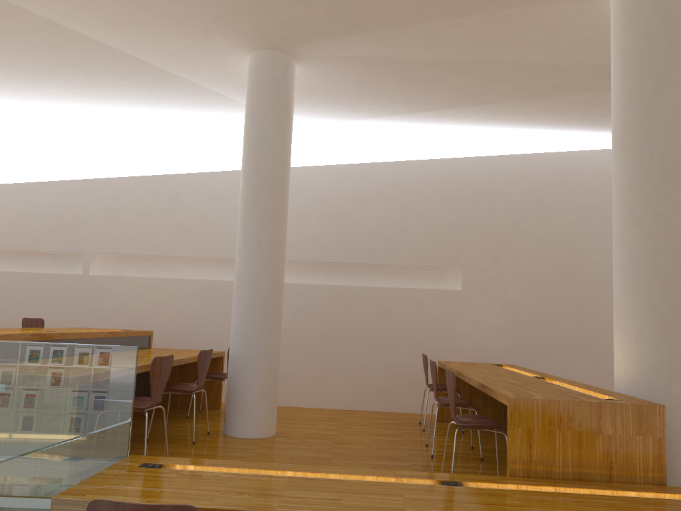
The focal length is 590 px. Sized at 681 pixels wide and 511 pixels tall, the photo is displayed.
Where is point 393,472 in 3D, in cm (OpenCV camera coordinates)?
(26, 106, 287)

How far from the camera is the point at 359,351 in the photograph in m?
6.63

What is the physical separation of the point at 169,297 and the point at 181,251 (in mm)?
546

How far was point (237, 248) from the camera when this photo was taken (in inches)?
197

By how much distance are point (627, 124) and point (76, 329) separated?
4922mm

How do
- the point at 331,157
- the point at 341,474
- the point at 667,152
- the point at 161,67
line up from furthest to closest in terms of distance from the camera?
the point at 331,157
the point at 161,67
the point at 667,152
the point at 341,474

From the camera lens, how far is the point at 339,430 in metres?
5.23

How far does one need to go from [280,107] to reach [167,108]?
217cm

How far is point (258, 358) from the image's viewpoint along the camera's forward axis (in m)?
4.80

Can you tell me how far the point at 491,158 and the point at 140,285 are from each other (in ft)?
14.2

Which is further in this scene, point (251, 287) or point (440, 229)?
point (440, 229)

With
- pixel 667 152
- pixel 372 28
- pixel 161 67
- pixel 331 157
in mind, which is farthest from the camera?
pixel 331 157

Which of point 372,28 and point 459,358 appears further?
point 459,358

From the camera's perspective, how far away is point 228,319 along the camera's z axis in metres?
6.75

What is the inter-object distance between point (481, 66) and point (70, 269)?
5.24m

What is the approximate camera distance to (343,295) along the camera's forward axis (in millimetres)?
6714

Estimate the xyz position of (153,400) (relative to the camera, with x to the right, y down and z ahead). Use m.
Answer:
(-1.15, 0.90, 3.64)

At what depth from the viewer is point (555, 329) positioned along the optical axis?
6.55 metres

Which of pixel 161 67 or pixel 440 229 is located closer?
pixel 161 67

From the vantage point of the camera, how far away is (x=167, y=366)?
375cm

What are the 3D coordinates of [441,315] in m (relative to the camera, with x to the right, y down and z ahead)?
(1.14, 0.67, 6.63)

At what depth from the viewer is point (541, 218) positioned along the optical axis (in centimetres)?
670

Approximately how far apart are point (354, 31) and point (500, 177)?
2878 millimetres
